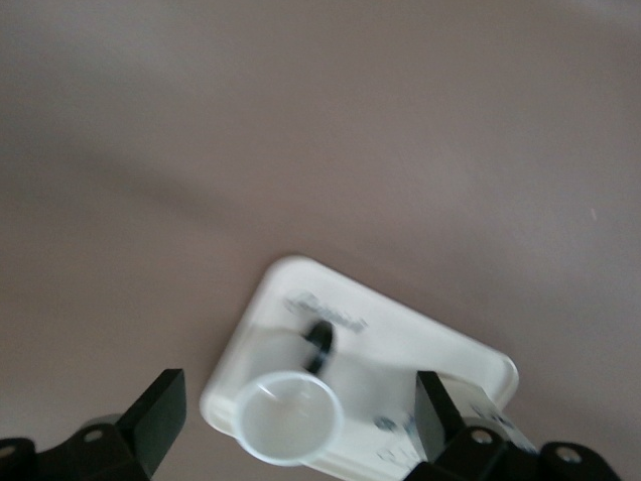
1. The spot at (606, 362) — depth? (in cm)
44.8 cm
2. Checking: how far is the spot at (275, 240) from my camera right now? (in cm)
38.9 cm
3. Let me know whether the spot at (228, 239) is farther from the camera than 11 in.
yes
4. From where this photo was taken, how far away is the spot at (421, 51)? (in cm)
35.4 cm
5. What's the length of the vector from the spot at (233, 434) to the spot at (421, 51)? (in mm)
437 mm
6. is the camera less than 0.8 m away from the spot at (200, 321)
yes
